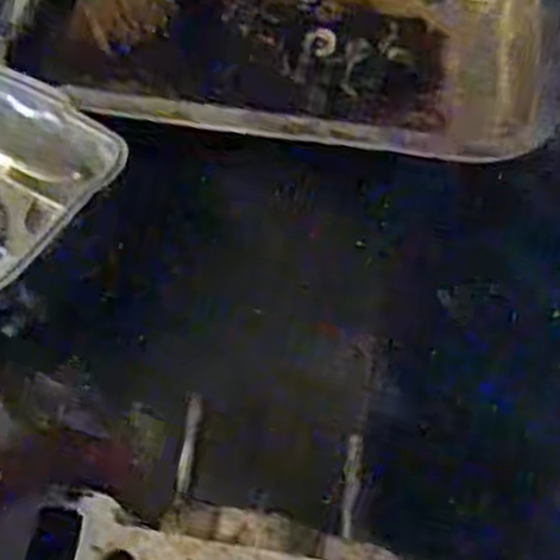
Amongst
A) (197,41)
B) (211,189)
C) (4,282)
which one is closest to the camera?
(4,282)

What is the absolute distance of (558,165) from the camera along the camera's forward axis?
38.7 cm

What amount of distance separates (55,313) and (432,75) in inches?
9.11

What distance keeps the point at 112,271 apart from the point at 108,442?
65 millimetres

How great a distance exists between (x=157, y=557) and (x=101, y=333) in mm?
136

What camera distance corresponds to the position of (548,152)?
39.0 cm

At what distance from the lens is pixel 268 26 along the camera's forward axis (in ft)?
1.577

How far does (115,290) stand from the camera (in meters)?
0.354

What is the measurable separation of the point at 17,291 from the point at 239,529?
13.2 centimetres

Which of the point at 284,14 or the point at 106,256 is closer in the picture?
the point at 106,256

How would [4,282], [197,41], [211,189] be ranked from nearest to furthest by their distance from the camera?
[4,282] < [211,189] < [197,41]

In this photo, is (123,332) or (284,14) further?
(284,14)

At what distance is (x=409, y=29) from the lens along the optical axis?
49.1 cm

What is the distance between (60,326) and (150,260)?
0.044 m

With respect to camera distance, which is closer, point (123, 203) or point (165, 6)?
point (123, 203)

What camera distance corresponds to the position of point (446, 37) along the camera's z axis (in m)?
0.489

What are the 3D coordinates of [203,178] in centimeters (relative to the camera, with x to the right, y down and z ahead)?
(-3.0, -4.0, 37.2)

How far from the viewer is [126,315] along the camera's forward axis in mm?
356

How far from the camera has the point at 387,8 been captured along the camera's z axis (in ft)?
1.637

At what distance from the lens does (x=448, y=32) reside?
19.31 inches

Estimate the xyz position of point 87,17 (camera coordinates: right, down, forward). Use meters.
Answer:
(-0.093, -0.127, 0.451)

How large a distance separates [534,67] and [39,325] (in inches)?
9.67

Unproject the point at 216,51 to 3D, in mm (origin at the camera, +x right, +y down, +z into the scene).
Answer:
(-31, -112, 465)
